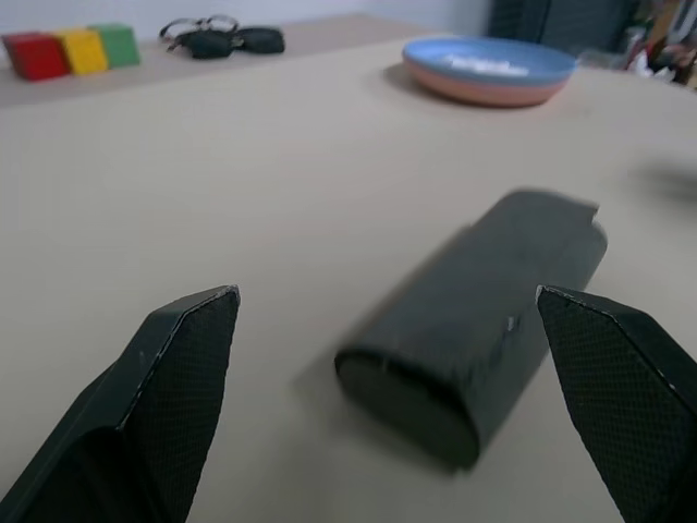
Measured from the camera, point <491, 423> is 0.132 m away.
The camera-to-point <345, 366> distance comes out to 0.151 m.
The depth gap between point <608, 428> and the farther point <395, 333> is 0.070 m.
